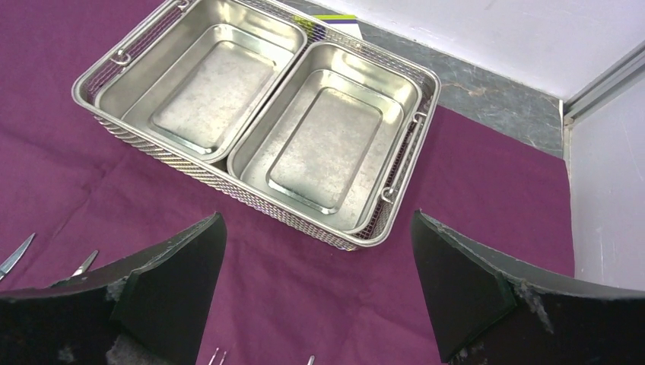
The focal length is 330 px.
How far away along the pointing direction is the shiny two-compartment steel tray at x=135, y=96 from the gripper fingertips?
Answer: 24.2 cm.
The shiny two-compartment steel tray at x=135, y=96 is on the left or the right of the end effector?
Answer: Left.
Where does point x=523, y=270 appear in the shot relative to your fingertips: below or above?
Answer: Below.
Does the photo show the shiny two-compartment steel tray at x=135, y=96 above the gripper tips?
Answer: Yes.
